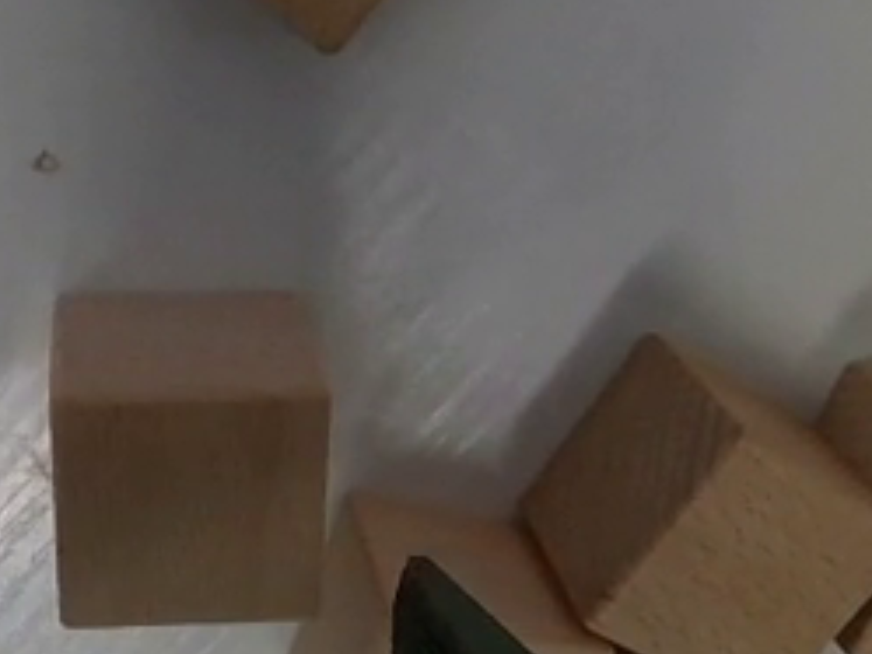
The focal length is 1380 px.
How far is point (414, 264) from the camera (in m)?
0.171
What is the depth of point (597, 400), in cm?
18.1
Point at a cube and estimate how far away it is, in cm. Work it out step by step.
Pixel: (190, 403)
Opposite edges: (54, 461), (327, 461)
Apparent size = 327 - 54 = 273 px
True size ~ 2.8 cm
Distance = focal length * true size / apparent size = 1380 * 2.8 / 273 = 14.2 cm
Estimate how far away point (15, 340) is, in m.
0.170
